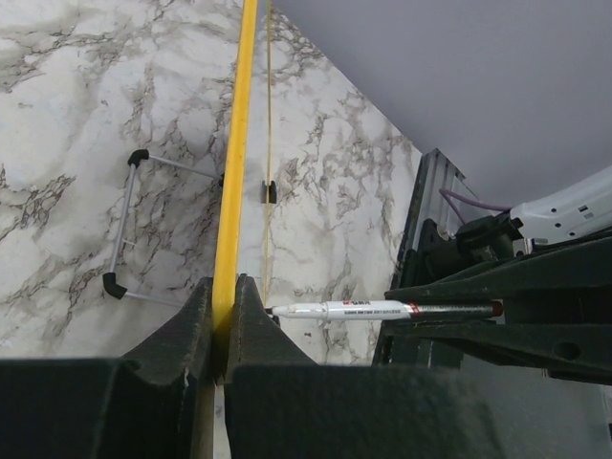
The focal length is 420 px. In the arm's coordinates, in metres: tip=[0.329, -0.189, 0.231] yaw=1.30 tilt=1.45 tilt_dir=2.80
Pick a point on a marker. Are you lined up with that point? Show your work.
Marker: at (384, 310)
Spot straight below the gripper: (89, 394)
Offset right in the image ≈ 0.106 m
Offset up in the image ≈ 0.019 m
Image right, in the arm's axes = (cos(yaw), sin(yaw)) = (cos(1.30), sin(1.30)) = (0.267, 0.964)
Image up, in the arm's axes = (-sin(yaw), cos(yaw)) = (-0.964, 0.267)
Move = offset right * image right + offset up * image up = 0.106 * (0.267, 0.964) + 0.019 * (-0.964, 0.267) = (0.010, 0.107) m
Target = tip + move = (0.329, -0.189) + (0.010, 0.107) = (0.339, -0.082) m
Length of the move = sqrt(0.010^2 + 0.107^2) = 0.107 m
Lined up (within 0.02 m)? 0.107 >= 0.02, so no
